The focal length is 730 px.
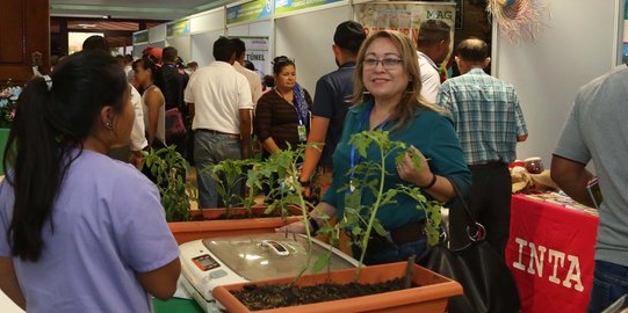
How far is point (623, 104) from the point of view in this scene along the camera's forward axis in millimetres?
1792

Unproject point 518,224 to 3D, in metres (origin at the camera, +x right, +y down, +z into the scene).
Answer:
(1.11, 0.37, 3.95)

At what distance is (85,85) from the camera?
1.30 m

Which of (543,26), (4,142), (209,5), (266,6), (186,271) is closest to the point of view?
(186,271)

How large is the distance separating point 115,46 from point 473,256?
1972 cm

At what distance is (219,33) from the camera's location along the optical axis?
12.4 m

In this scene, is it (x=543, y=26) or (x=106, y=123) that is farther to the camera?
(x=543, y=26)

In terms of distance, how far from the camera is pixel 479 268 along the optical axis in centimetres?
219

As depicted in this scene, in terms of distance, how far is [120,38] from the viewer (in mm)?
21697

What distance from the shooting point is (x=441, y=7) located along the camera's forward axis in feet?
19.4

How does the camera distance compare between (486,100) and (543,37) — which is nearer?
(486,100)

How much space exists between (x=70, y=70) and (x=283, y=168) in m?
0.57

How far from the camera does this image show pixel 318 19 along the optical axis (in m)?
8.62

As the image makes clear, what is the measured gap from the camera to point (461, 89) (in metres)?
3.75

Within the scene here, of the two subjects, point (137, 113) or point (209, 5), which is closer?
point (137, 113)

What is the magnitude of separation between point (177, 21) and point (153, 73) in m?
7.85

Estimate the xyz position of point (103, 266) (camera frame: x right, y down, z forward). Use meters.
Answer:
(-0.38, 0.20, 1.29)

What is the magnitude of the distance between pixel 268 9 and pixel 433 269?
7834mm

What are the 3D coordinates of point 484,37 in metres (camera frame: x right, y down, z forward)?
(1.61, -1.13, 6.86)

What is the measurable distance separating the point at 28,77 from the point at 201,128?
1.23 m

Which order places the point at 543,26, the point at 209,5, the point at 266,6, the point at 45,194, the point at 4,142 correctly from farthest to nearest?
the point at 209,5, the point at 266,6, the point at 543,26, the point at 4,142, the point at 45,194

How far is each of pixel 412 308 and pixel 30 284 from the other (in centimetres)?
71

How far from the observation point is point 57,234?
1.27 m
